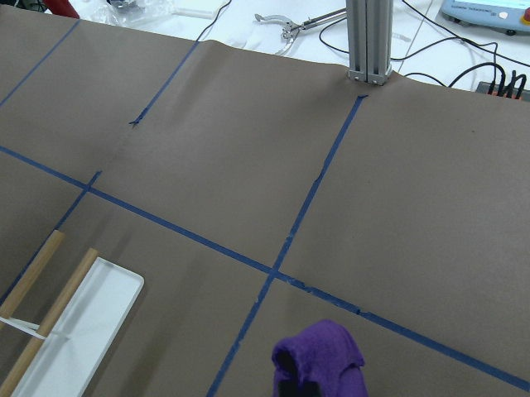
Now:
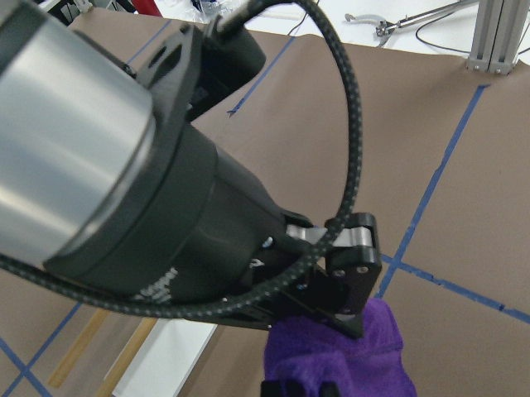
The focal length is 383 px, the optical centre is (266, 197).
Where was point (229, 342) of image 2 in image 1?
[122, 357]
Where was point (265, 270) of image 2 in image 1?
moved
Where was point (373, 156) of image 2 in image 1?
[261, 168]
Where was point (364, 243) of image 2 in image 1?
moved
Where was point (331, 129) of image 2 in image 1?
[226, 141]
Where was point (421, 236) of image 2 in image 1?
[297, 246]
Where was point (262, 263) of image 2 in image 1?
moved
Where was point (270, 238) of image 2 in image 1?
moved
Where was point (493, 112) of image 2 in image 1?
[368, 123]
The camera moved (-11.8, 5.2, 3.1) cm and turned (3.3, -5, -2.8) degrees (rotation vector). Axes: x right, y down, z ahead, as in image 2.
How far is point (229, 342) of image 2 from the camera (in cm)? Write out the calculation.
Match in image 1: (122, 357)
Lens distortion: small
Without the rotation = (122, 357) rotated by (-3.3, 5, 2.8) degrees = (148, 372)
Parallax in x = 148 - 229 = -81 px
Pixels from centre = 148 - 266 = -118 px
Depth = (focal length * move right - pixels from centre * move ahead) / parallax = (383 * (-11.8) - (-118) * 3.1) / (-81) = (-4519.4 - (-365.8)) / (-81) = -4153.6 / (-81) = 51.3 cm
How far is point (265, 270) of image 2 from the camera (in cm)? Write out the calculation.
Match in image 1: it moved, so can't triangulate
Estimated depth ≈ 17.4 cm
